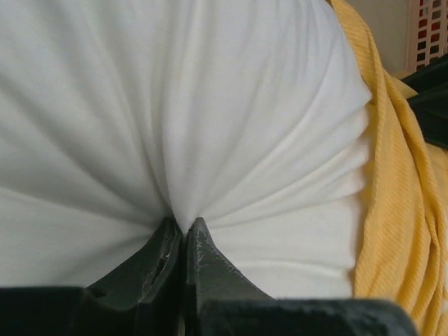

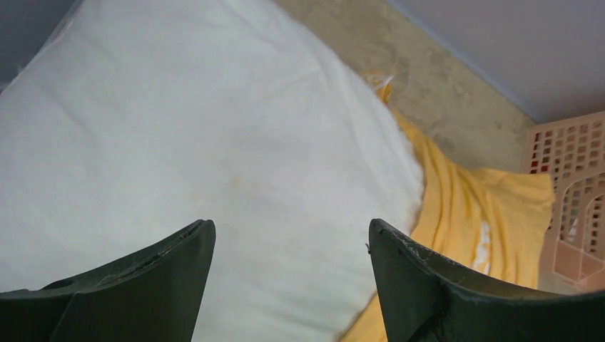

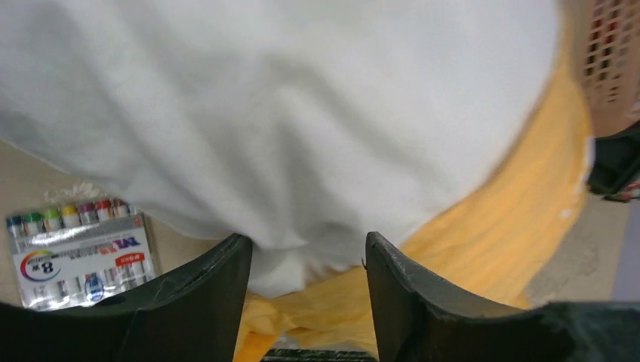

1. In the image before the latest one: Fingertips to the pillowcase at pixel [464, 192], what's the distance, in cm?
Roughly 26.9 cm.
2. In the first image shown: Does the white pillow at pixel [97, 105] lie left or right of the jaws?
Left.
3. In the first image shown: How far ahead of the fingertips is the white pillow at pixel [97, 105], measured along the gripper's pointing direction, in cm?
Roughly 2.6 cm.
